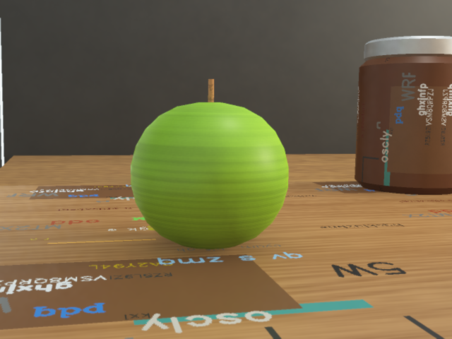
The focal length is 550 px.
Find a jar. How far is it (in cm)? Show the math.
Position in the image: (405, 116)
Endpoints: (403, 37), (403, 193)
Apparent size = 193 - 37 = 156 px
Real size: about 11.7 cm
Depth = focal length * real size / apparent size = 550 * 11.7 / 156 = 41.2 cm
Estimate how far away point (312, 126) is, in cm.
84.6
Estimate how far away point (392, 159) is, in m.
0.417
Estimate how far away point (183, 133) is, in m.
0.216
